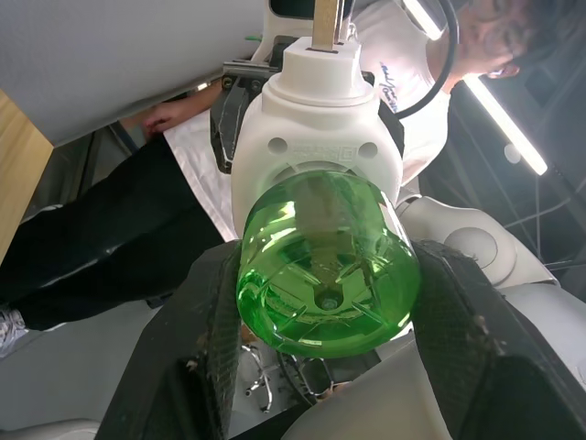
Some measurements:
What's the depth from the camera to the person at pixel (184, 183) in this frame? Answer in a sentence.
The photo places the person at pixel (184, 183) at a depth of 83 centimeters.
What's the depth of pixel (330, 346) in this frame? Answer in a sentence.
The photo places pixel (330, 346) at a depth of 8 centimeters.
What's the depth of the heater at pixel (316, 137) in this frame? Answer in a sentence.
The photo places the heater at pixel (316, 137) at a depth of 10 centimeters.
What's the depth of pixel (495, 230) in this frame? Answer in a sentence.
The photo places pixel (495, 230) at a depth of 26 centimeters.
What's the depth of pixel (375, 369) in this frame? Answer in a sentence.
The photo places pixel (375, 369) at a depth of 25 centimeters.
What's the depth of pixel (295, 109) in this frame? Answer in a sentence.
The photo places pixel (295, 109) at a depth of 10 centimeters.
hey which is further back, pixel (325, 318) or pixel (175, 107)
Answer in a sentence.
Measured from the camera, the farther of pixel (325, 318) and pixel (175, 107) is pixel (175, 107).
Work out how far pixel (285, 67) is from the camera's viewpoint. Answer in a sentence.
The estimated depth of pixel (285, 67) from the camera is 10 centimeters.
